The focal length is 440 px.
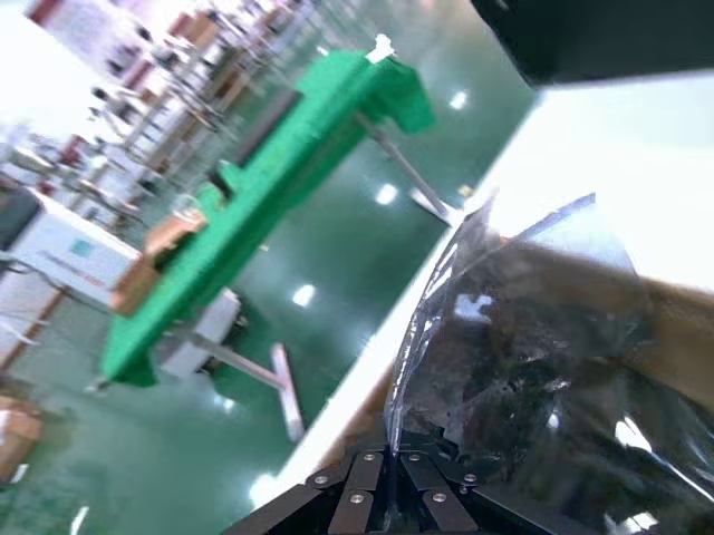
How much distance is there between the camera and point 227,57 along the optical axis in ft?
23.432

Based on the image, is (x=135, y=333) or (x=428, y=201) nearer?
(x=135, y=333)

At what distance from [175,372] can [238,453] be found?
2.238 ft

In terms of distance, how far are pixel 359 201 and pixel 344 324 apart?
77.8 cm

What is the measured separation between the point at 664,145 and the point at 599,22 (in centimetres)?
15.6

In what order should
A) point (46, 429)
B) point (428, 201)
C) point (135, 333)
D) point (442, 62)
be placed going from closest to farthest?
1. point (135, 333)
2. point (428, 201)
3. point (442, 62)
4. point (46, 429)

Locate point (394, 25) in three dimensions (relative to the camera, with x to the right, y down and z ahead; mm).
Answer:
(328, -2012, 3633)

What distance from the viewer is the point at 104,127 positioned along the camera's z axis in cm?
731.0

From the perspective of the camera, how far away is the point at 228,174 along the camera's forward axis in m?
1.556

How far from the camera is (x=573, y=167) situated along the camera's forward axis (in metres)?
0.502

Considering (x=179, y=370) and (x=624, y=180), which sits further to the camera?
(x=179, y=370)

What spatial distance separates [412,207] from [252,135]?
0.791m

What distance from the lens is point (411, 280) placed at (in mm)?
1710

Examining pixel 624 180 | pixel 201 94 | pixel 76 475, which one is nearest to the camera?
pixel 624 180

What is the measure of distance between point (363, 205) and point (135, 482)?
1958 mm

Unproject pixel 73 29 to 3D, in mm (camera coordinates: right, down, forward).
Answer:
(-4861, -4072, 7456)

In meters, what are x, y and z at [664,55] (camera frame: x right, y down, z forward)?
(0.329, -0.224, 0.460)

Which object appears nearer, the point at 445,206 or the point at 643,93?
the point at 643,93

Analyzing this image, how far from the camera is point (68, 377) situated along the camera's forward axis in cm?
475.9

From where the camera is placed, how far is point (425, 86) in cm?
258.7

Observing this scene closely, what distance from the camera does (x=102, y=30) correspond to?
7.596m

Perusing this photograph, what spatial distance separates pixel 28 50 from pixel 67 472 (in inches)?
293.87

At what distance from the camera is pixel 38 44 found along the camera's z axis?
24.158 feet
